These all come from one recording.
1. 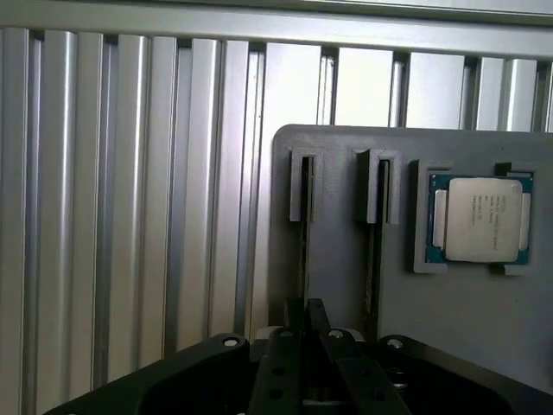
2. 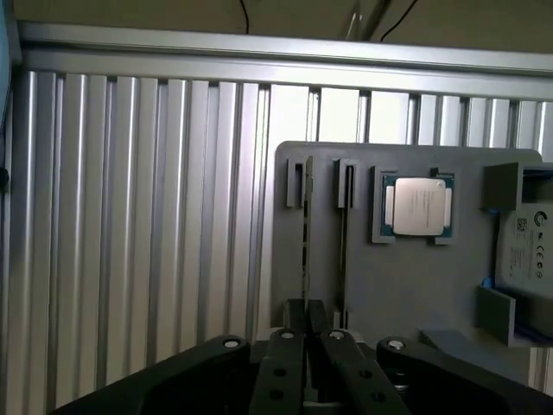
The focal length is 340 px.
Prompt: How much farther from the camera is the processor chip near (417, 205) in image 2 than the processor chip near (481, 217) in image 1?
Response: 3.2 inches

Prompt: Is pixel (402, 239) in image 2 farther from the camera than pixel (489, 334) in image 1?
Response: yes

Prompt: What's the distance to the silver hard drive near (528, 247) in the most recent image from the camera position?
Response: 8.9 inches

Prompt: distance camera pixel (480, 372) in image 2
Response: 3.4 inches

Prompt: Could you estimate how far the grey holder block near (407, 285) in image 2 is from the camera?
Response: 10.3 inches

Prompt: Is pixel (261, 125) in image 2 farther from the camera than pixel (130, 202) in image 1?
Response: yes

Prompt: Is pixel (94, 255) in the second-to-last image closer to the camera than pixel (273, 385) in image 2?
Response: no

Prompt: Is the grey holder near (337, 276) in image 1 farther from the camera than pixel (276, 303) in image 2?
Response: no

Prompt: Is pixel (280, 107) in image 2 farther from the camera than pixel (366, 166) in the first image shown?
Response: yes

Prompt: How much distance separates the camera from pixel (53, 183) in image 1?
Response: 7.3 inches

